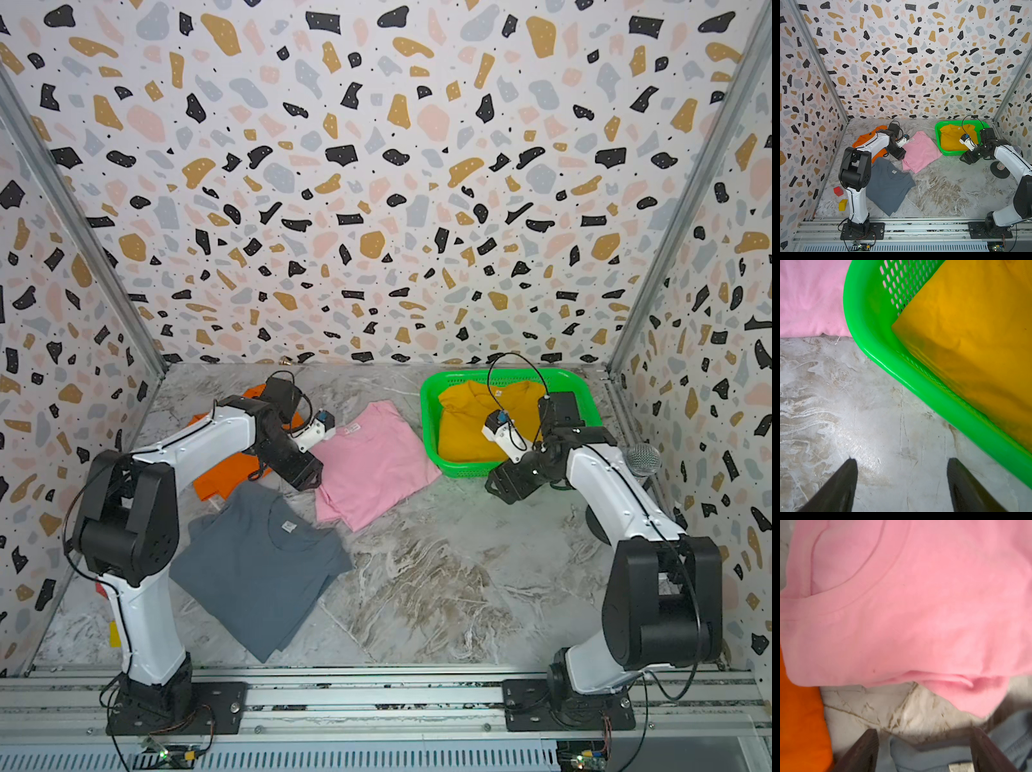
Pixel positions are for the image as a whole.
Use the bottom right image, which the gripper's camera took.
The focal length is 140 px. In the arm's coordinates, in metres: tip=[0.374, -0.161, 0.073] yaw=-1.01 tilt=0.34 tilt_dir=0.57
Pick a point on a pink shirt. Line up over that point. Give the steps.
Pink shirt: at (922, 609)
Going straight down, the gripper lands at: (925, 695)
Offset right in the image ≈ -0.002 m
Offset up in the image ≈ 0.081 m
Image right, in the arm's axes = (cos(yaw), sin(yaw)) = (cos(-1.01), sin(-1.01)) = (0.532, -0.847)
Image up, in the arm's axes = (-sin(yaw), cos(yaw)) = (0.847, 0.532)
Move = offset right × image right + offset up × image up = -0.002 × (0.532, -0.847) + 0.081 × (0.847, 0.532) = (0.068, 0.045) m
Target = tip + move = (0.374, -0.161) + (0.068, 0.045) = (0.442, -0.116) m
Distance to move = √(0.068² + 0.045²) = 0.082 m
Already lined up (within 0.02 m)? 0.082 ≥ 0.02, so no
